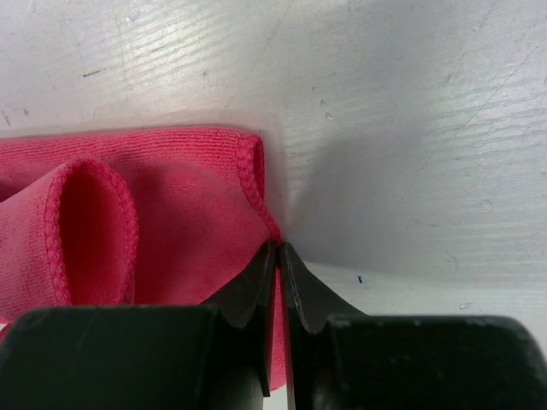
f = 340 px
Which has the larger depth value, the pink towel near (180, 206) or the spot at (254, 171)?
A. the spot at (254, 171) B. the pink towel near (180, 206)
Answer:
B.
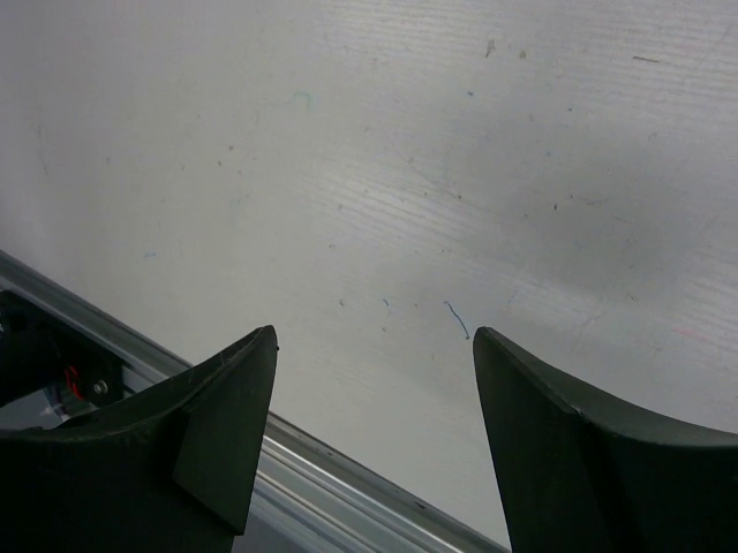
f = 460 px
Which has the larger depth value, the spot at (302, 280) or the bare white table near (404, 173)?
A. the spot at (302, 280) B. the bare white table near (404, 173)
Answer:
A.
